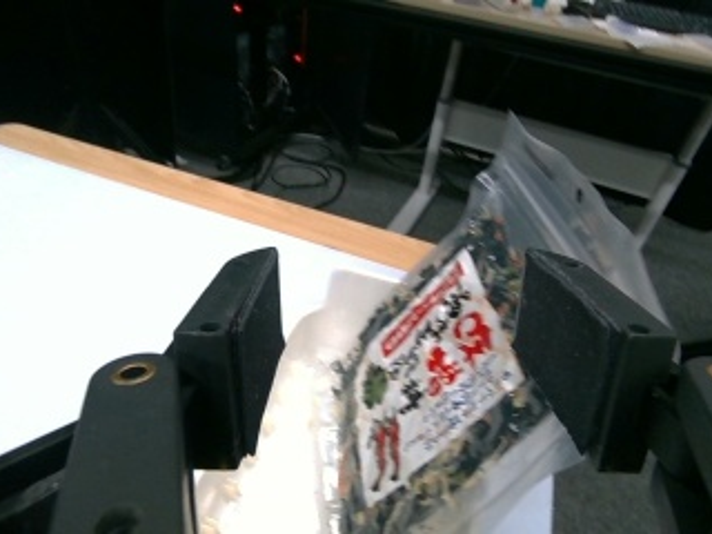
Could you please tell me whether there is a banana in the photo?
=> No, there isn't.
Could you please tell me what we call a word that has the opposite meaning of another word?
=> An antonym.
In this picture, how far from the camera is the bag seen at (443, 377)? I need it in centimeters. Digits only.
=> 24.8
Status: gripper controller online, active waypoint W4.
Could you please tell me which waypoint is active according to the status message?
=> The active waypoint is W4.
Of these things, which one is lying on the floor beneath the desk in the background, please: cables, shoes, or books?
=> Cables
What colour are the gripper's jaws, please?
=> They are black.
